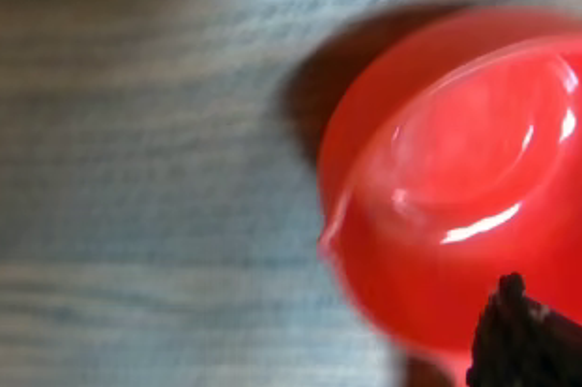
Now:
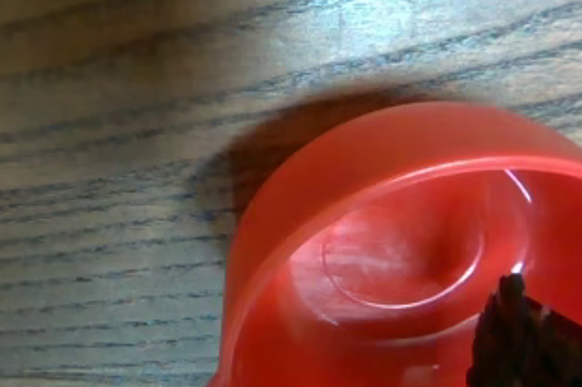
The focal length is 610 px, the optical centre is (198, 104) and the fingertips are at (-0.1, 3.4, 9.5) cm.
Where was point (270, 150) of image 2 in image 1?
[348, 58]
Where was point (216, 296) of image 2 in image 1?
[298, 185]
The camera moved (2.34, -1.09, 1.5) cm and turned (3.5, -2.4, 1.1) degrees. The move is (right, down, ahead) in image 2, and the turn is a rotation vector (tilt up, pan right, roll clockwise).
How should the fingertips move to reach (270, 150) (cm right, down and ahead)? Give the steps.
Match in image 1: (348, 58)
Lens distortion: small
Without the rotation = (348, 58) rotated by (-3.5, 2.4, -1.1) degrees = (374, 92)
Disparity in x = 374 - 270 = 104 px
Pixels from centre = 374 - 198 = 176 px
Depth = (focal length * move right - pixels from centre * move ahead) / disparity = (610 * 2.34 - 176 * 1.5) / 104 = (1427.4 - 264) / 104 = 1163.4 / 104 = 11.2 cm
Right of the camera = (x - centre x) * depth / focal length = (270 - 198) * 11.2 / 610 = 1.3 cm
Down from the camera = (y - centre y) * depth / focal length = (150 - 104) * 11.2 / 610 = 0.8 cm
From the fingertips = (right, down, depth) - fingertips = (1.3, 0.8, 11.2) - (-0.1, 3.4, 9.5) = (1.4, -2.6, 1.7) cm
Is that point where the fingertips would close? no
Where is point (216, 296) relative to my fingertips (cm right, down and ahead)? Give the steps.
Match in image 1: (298, 185)
Lens distortion: small
Without the rotation = (298, 185) rotated by (-3.5, 2.4, -1.1) degrees = (328, 222)
Disparity in x = 328 - 216 = 112 px
Pixels from centre = 328 - 198 = 130 px
Depth = (focal length * move right - pixels from centre * move ahead) / disparity = (610 * 2.34 - 130 * 1.5) / 112 = (1427.4 - 195) / 112 = 1232.4 / 112 = 11.0 cm
Right of the camera = (x - centre x) * depth / focal length = (216 - 198) * 11.0 / 610 = 0.3 cm
Down from the camera = (y - centre y) * depth / focal length = (296 - 104) * 11.0 / 610 = 3.5 cm
From the fingertips = (right, down, depth) - fingertips = (0.3, 3.5, 11.0) - (-0.1, 3.4, 9.5) = (0.4, 0.1, 1.5) cm
Is that point where the fingertips would close? maybe
